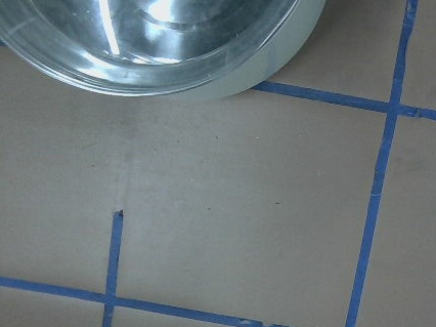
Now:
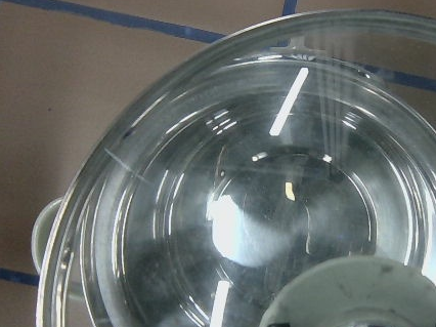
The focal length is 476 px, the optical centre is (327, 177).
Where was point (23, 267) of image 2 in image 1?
out of view
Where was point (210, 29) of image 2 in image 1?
out of view
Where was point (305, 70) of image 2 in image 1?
out of view
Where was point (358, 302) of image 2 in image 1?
out of view
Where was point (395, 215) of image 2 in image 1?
out of view
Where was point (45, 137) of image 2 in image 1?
out of view
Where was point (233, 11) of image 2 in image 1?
out of view
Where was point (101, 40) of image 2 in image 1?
out of view
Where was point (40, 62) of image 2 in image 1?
out of view
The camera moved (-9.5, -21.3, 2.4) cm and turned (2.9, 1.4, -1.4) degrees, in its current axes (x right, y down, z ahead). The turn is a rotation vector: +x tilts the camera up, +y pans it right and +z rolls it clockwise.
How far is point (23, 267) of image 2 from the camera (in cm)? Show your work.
Match in image 1: out of view, so can't triangulate
Estimated depth ≈ 41.4 cm
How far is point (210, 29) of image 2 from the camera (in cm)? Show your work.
Match in image 1: out of view, so can't triangulate
Estimated depth ≈ 39.3 cm
